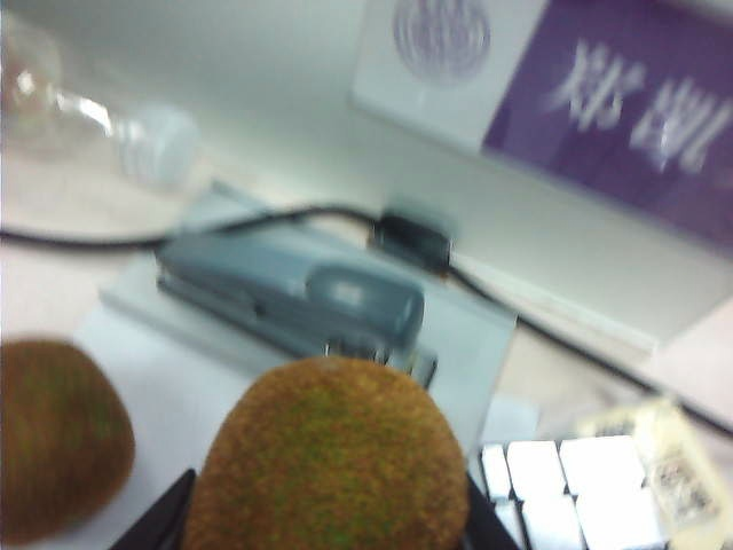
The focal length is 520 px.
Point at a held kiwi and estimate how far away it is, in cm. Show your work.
Location: (326, 457)
Edge pixels: (209, 453), (462, 453)
Size in pixels = 462 - 209 = 253 px
True size ≈ 4.2 cm
Distance from the camera = focal length × true size / size in pixels = 520 × 4.2 / 253 = 8.6 cm
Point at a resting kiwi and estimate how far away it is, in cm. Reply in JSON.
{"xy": [58, 435], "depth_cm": 16.3}
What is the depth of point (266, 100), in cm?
25.8
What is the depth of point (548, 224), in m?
0.24
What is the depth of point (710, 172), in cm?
18.7
